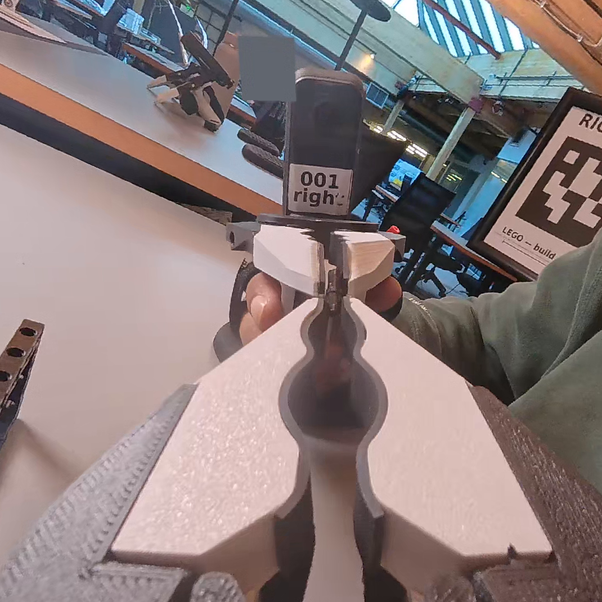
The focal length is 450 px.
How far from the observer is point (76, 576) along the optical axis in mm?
60

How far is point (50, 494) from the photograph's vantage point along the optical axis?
197 millimetres

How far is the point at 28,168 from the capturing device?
530 millimetres

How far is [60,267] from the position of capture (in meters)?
0.374

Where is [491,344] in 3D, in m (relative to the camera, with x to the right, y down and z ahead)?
(0.189, 0.045, 0.428)

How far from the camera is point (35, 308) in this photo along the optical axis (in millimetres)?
312

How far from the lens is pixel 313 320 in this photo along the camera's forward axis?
0.392ft

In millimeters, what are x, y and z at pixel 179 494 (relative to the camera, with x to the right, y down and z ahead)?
(-19, 32, 72)

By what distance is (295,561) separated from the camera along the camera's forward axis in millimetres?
212

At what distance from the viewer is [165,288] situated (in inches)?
16.79

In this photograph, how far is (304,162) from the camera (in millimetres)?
286
